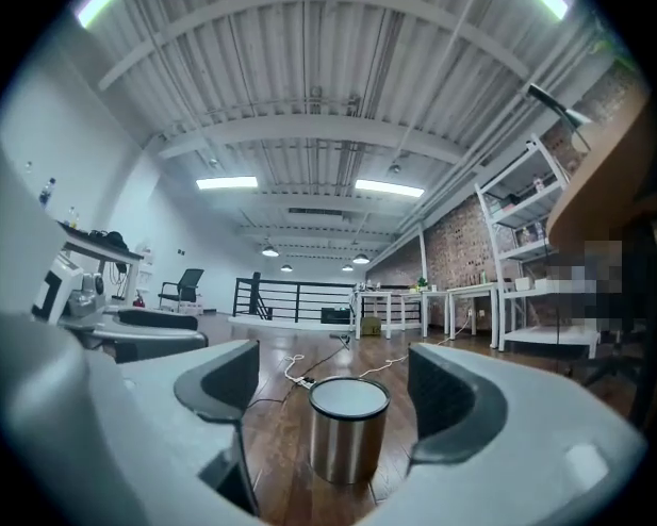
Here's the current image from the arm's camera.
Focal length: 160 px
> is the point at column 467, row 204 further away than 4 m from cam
Nope.
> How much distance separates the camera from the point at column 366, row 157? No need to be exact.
2.5 m.
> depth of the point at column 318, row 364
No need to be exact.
1.3 m.
